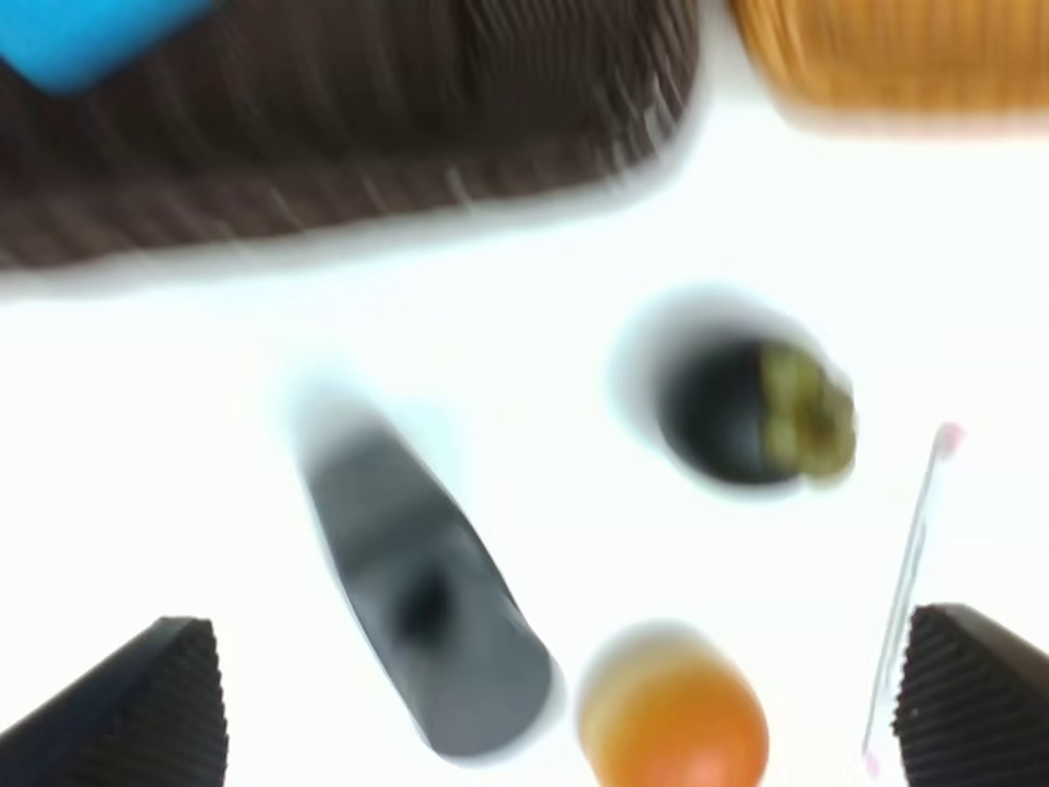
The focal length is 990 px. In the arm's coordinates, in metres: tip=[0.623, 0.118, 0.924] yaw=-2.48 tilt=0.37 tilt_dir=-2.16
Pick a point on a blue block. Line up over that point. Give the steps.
Blue block: pixel (63, 45)
Where the gripper would land: (308, 317)
Error right in the picture ≈ -0.060 m
Error up in the picture ≈ 0.079 m
Picture right, in the arm's axes = (cos(yaw), sin(yaw)) = (cos(-2.48), sin(-2.48)) = (-0.789, -0.614)
Picture up, in the arm's axes = (-sin(yaw), cos(yaw)) = (0.614, -0.789)
Move = error right × picture right + error up × picture up = -0.060 × (-0.789, -0.614) + 0.079 × (0.614, -0.789) = (0.096, -0.025) m
Target = tip + move = (0.623, 0.118) + (0.096, -0.025) = (0.719, 0.093) m
Distance to move = √(0.096² + (-0.025)²) = 0.099 m
Lined up before moving (within 0.02 m)? 0.099 ≥ 0.02, so no
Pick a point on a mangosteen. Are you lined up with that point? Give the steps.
Mangosteen: pixel (751, 410)
Where the gripper would land: (308, 317)
Error right in the picture ≈ 0.126 m
Error up in the picture ≈ -0.028 m
Picture right, in the arm's axes = (cos(yaw), sin(yaw)) = (cos(-2.48), sin(-2.48)) = (-0.789, -0.614)
Picture up, in the arm's axes = (-sin(yaw), cos(yaw)) = (0.614, -0.789)
Move = error right × picture right + error up × picture up = 0.126 × (-0.789, -0.614) + (-0.028) × (0.614, -0.789) = (-0.117, -0.055) m
Target = tip + move = (0.623, 0.118) + (-0.117, -0.055) = (0.506, 0.063) m
Distance to move = √((-0.117)² + (-0.055)²) = 0.129 m
Lined up (within 0.02 m)? 0.129 ≥ 0.02, so no
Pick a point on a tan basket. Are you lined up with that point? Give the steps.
Tan basket: pixel (926, 56)
Where the gripper would land: (308, 317)
Error right in the picture ≈ 0.213 m
Error up in the picture ≈ 0.078 m
Picture right, in the arm's axes = (cos(yaw), sin(yaw)) = (cos(-2.48), sin(-2.48)) = (-0.789, -0.614)
Picture up, in the arm's axes = (-sin(yaw), cos(yaw)) = (0.614, -0.789)
Move = error right × picture right + error up × picture up = 0.213 × (-0.789, -0.614) + 0.078 × (0.614, -0.789) = (-0.120, -0.192) m
Target = tip + move = (0.623, 0.118) + (-0.120, -0.192) = (0.503, -0.074) m
Distance to move = √((-0.120)² + (-0.192)²) = 0.226 m
Lined up (within 0.02 m)? 0.226 ≥ 0.02, so no
